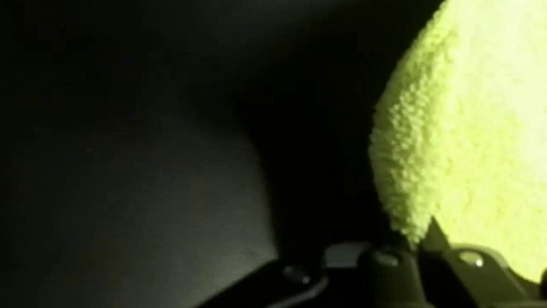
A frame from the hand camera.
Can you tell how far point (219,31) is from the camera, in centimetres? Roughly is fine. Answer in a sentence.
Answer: Point (219,31) has a depth from the camera of 17 cm.
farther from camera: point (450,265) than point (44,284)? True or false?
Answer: false
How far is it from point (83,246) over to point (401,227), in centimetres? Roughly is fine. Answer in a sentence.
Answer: The actual distance between point (83,246) and point (401,227) is close to 9 cm.
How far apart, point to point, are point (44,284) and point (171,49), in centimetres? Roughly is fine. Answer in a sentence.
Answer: The segment joining point (44,284) and point (171,49) has a length of 7 cm.
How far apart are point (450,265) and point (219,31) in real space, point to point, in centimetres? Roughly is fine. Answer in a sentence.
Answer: The distance of point (450,265) from point (219,31) is about 9 cm.
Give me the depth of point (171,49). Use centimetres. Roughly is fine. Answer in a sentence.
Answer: The z-distance from the camera to point (171,49) is 17 cm.
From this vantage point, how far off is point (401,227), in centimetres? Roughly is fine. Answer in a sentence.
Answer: From the viewpoint of this photo, point (401,227) is 16 cm away.
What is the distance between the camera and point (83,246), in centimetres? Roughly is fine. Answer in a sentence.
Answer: Point (83,246) appears at a camera distance of 18 cm.
